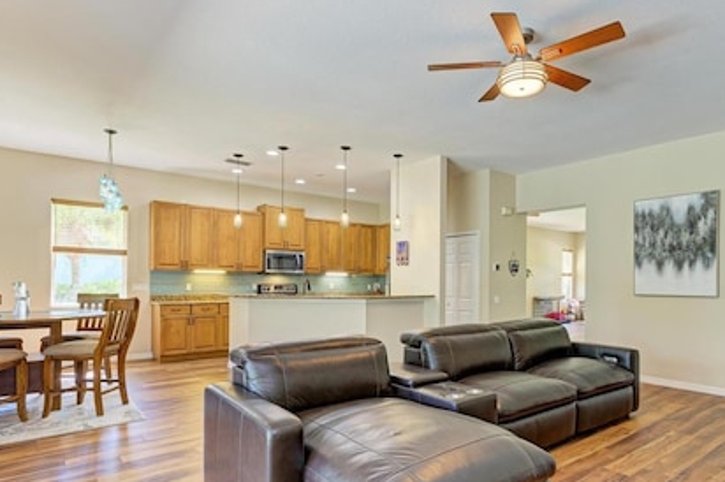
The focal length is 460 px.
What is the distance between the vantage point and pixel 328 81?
4.02 meters

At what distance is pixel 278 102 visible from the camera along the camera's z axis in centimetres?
454

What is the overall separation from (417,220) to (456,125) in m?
1.90

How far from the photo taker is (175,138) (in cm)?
585

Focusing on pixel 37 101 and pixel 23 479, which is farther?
pixel 37 101

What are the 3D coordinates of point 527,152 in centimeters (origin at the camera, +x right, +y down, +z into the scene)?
(216, -113, 586)

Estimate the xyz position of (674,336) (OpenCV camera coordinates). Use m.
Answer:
(3.71, 1.14, 5.01)

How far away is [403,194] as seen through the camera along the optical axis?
693 centimetres

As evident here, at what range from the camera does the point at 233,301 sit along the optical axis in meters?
6.16

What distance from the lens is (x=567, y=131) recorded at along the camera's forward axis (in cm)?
499

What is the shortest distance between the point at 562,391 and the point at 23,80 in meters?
5.06

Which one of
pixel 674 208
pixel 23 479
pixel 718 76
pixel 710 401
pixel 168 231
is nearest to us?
pixel 23 479

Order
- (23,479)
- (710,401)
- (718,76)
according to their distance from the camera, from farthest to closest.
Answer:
(710,401) → (718,76) → (23,479)

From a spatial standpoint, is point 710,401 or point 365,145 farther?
point 365,145

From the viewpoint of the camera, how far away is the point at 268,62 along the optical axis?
3740 millimetres

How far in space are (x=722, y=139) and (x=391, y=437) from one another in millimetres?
5148

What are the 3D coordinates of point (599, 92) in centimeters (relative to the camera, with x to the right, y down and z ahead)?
(211, -130, 398)

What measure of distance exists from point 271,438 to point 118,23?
2880 mm

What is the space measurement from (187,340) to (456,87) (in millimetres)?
5419

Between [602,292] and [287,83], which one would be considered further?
[602,292]

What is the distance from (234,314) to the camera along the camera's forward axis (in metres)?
6.14

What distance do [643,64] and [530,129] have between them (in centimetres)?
158

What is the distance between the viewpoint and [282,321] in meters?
5.88
